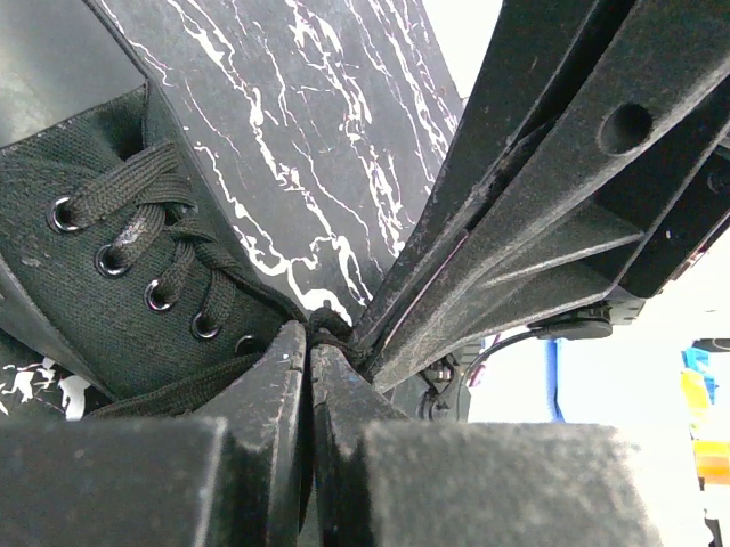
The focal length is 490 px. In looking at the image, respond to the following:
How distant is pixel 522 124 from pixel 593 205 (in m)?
0.04

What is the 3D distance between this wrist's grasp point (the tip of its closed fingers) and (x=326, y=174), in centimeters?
17.7

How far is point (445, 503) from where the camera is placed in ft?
0.10

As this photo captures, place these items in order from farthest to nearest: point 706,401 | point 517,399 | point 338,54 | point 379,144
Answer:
1. point 706,401
2. point 517,399
3. point 379,144
4. point 338,54

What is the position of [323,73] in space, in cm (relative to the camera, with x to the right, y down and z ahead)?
(-2.8, -13.0, 32.0)

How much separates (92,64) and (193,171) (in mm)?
51

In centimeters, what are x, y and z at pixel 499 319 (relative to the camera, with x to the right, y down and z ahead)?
(3.6, 1.3, 13.9)

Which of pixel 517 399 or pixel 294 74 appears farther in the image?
pixel 517 399

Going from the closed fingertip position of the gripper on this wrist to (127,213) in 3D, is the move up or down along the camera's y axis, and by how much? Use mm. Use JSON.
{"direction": "up", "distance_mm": 35}

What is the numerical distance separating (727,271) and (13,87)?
0.41m

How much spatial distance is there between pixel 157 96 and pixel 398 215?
0.26 metres

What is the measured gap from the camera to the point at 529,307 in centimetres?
14.1

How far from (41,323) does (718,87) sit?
6.34 inches

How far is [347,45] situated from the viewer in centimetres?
35.4

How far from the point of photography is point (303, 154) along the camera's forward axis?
0.29 meters

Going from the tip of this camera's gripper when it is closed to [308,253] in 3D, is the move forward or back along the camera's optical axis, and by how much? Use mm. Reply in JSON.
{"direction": "forward", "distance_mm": 128}

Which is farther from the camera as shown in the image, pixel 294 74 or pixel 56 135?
pixel 294 74

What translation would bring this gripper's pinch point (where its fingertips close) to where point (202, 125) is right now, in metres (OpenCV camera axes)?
(-0.057, -0.087, 0.072)

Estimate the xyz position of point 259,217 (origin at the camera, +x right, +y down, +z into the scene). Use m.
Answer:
(-0.053, -0.028, 0.245)

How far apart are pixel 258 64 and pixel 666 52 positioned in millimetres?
214

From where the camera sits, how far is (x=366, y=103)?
0.37 metres

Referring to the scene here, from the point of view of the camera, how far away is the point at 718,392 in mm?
2413

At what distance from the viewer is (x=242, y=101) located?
0.804ft

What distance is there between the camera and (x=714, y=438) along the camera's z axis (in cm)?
223.1

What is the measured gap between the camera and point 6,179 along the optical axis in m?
0.10

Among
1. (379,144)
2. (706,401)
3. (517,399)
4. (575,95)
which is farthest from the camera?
(706,401)

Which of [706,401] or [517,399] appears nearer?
[517,399]
